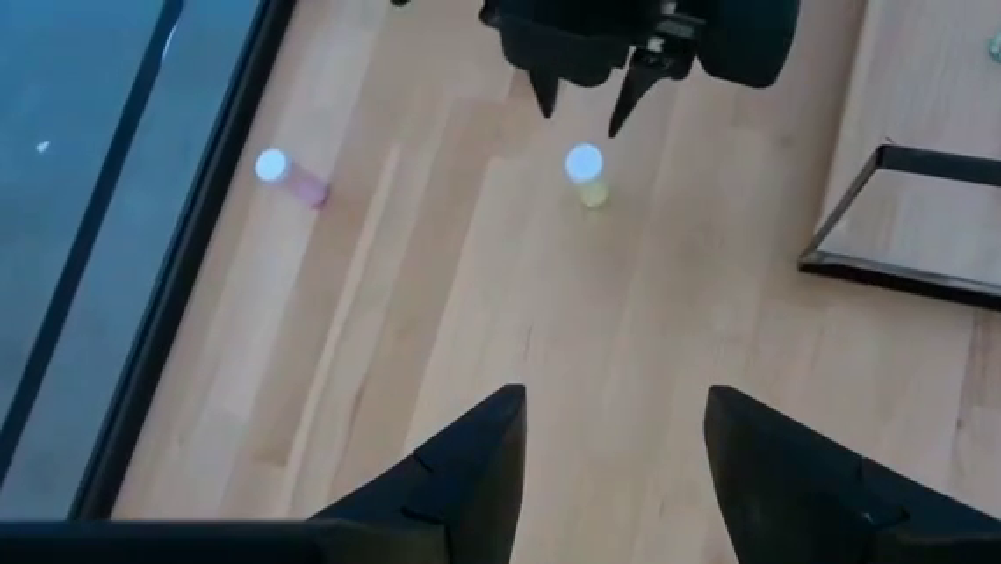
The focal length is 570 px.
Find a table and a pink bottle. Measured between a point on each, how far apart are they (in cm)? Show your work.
Table: pixel (576, 369), depth ≈ 43.0 cm
Pink bottle: pixel (288, 176), depth ≈ 45.1 cm
Difference across the image ≈ 27.5 cm
Depth difference = 45.1 − 43.0 = 2.1 cm
Total distance = √(difference across the image² + depth difference²) = √(27.5² + 2.1²) = 27.6 cm
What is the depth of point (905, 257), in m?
0.359
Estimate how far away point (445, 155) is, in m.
0.487
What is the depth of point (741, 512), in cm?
9.0
